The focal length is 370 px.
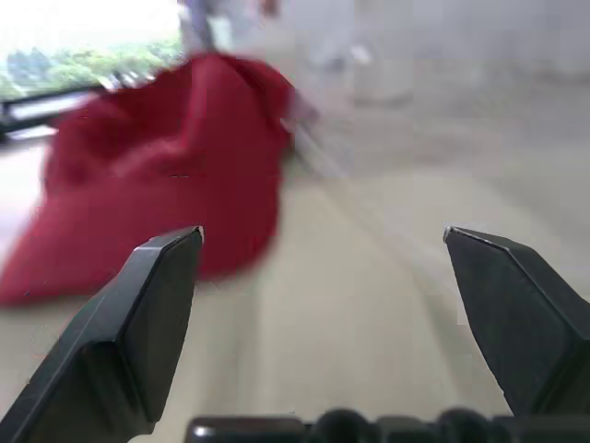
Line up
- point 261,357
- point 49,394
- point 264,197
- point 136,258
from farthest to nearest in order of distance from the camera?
point 264,197, point 261,357, point 136,258, point 49,394

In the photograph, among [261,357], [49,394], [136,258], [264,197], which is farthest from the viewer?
[264,197]

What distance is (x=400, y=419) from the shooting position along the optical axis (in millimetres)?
60

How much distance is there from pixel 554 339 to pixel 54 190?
254 millimetres

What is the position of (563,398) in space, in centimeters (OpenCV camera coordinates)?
(4.7, 3.0, 6.2)

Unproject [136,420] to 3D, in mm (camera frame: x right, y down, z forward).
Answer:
(-29, 37, 66)

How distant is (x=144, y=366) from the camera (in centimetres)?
6.5

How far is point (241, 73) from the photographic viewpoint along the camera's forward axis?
277 mm

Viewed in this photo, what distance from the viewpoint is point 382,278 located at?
16.7cm

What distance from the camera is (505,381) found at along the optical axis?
75 millimetres

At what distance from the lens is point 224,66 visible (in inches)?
10.56

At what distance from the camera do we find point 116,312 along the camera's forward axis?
0.203 feet

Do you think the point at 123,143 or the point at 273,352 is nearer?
the point at 273,352

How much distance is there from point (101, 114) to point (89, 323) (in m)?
0.254

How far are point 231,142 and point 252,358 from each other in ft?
0.471

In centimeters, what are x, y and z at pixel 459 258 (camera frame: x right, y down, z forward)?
(4.4, 1.0, 9.5)

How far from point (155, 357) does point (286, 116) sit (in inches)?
9.77

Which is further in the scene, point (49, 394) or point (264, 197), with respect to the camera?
point (264, 197)

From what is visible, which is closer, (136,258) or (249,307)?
(136,258)

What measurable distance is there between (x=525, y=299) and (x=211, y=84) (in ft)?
0.781

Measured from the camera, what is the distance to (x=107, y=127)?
0.268m

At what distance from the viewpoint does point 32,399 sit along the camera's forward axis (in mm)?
52

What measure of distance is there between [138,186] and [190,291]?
5.56 inches
